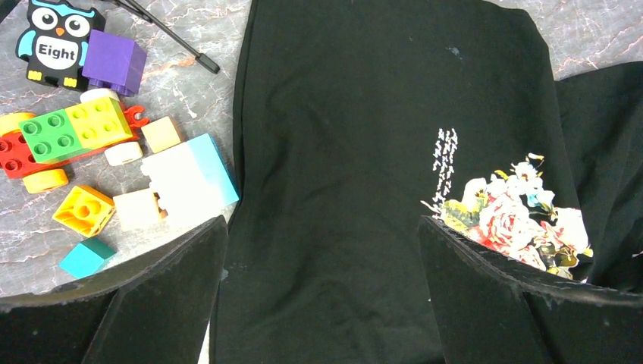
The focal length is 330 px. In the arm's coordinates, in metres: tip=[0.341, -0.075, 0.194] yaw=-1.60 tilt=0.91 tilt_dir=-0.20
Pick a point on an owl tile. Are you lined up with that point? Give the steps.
Owl tile: pixel (57, 42)
Where the gripper would land if it went straight down: (287, 203)
Offset right in the picture ≈ -0.186 m
Offset up in the picture ≈ 0.136 m
Picture right, in the arm's axes = (cos(yaw), sin(yaw)) = (cos(-1.60), sin(-1.60)) = (-0.029, -1.000)
Picture up, in the arm's axes = (-sin(yaw), cos(yaw)) = (1.000, -0.029)
Move = offset right · picture right + offset up · picture up = -0.186 · (-0.029, -1.000) + 0.136 · (1.000, -0.029) = (0.141, 0.182) m
New position = tip + move = (0.341, -0.075) + (0.141, 0.182) = (0.482, 0.107) m
Length of the move = √(0.141² + 0.182²) = 0.230 m
Lined up (within 0.02 m)? 0.230 ≥ 0.02, so no
